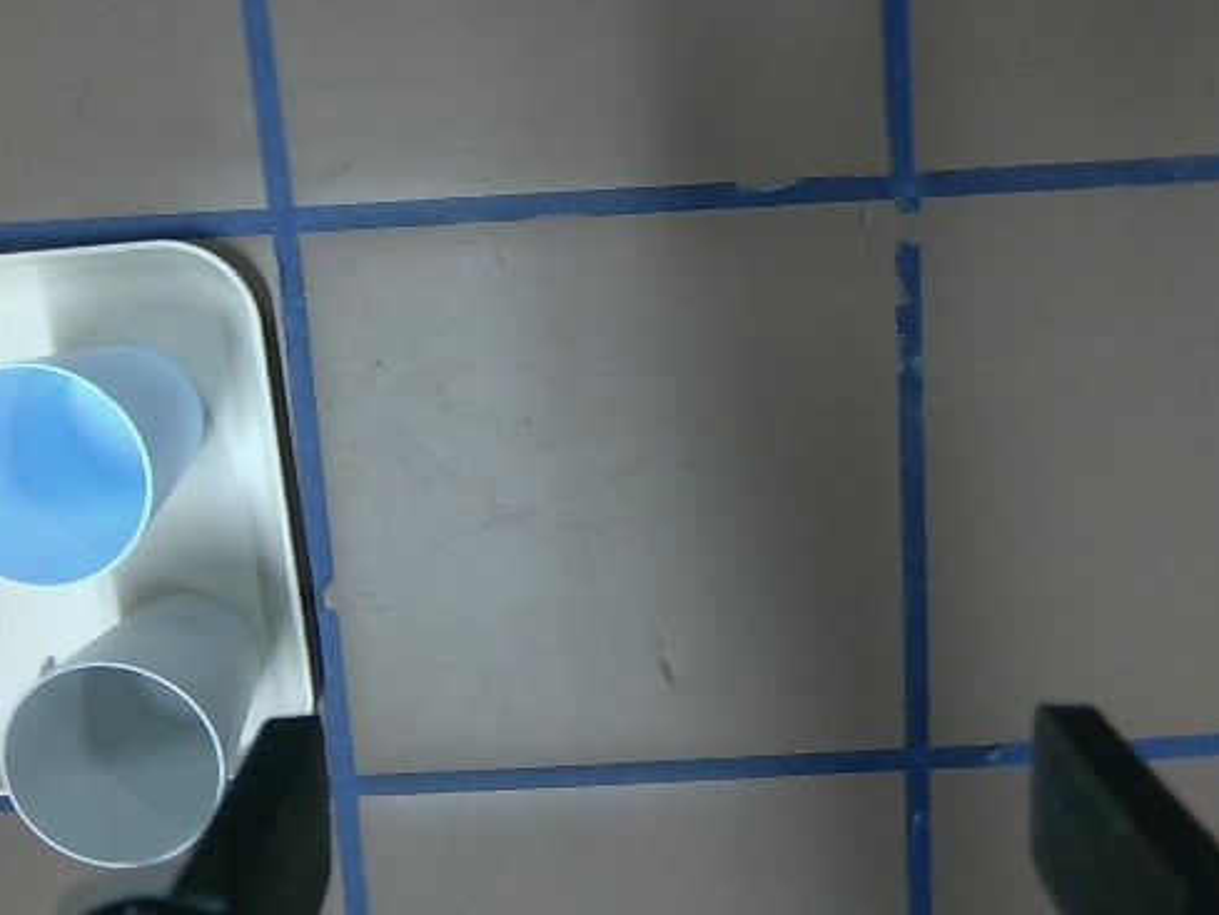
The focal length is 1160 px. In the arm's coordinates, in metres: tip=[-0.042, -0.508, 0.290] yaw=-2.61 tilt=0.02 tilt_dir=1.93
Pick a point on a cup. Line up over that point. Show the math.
Cup: at (53, 455)
Spot straight below the gripper: (622, 364)
Error right in the picture ≈ -0.218 m
Error up in the picture ≈ -0.026 m
Picture right, in the arm's axes = (cos(yaw), sin(yaw)) = (cos(-2.61), sin(-2.61)) = (-0.862, -0.507)
Picture up, in the arm's axes = (-sin(yaw), cos(yaw)) = (0.507, -0.862)
Move = error right · picture right + error up · picture up = -0.218 · (-0.862, -0.507) + (-0.026) · (0.507, -0.862) = (0.175, 0.133) m
Goal = tip + move = (-0.042, -0.508) + (0.175, 0.133) = (0.133, -0.375) m
Length of the move = √(0.175² + 0.133²) = 0.220 m
Already lined up (within 0.02 m)? 0.220 ≥ 0.02, so no
